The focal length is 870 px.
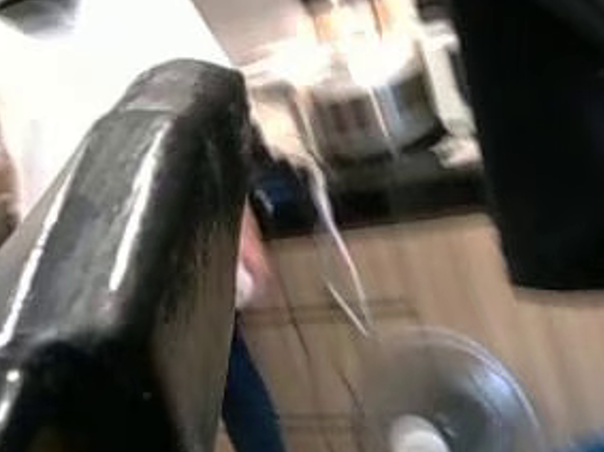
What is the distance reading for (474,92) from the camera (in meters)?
0.498

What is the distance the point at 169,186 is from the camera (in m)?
0.070

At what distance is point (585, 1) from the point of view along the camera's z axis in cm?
37.9

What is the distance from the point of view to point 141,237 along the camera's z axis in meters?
0.066
